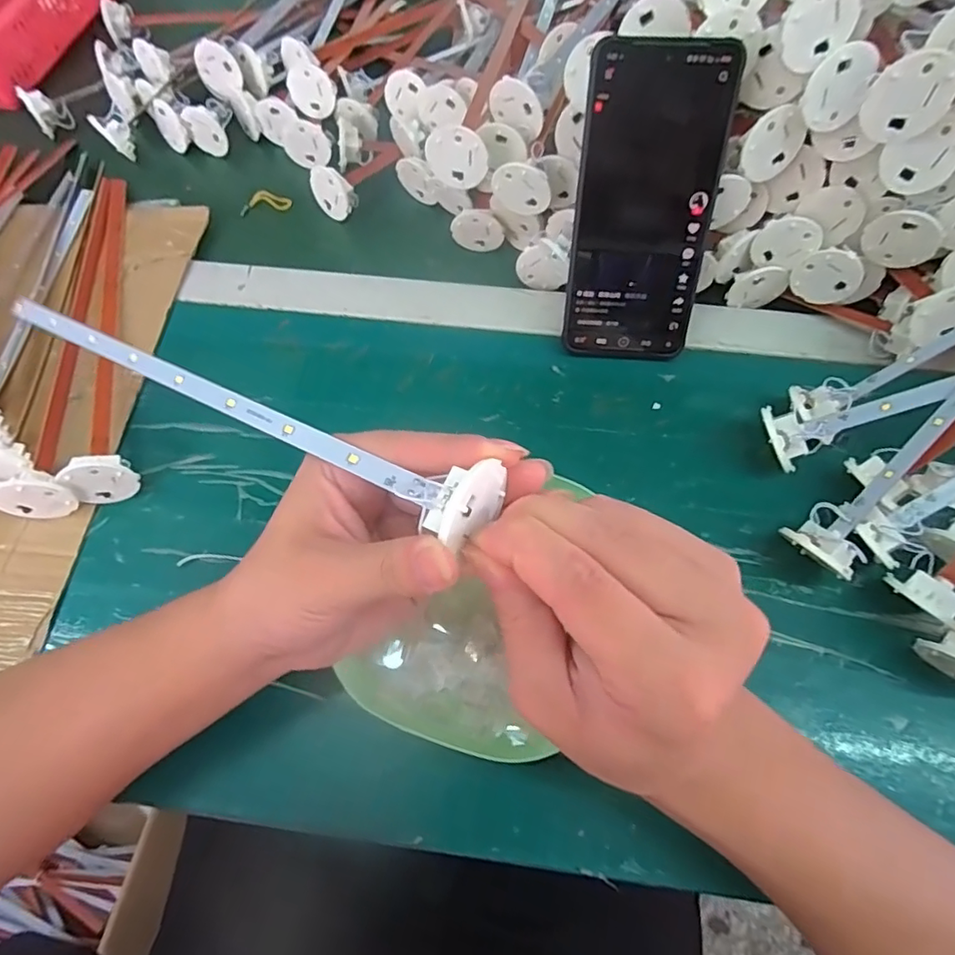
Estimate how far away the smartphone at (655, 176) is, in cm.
32.2
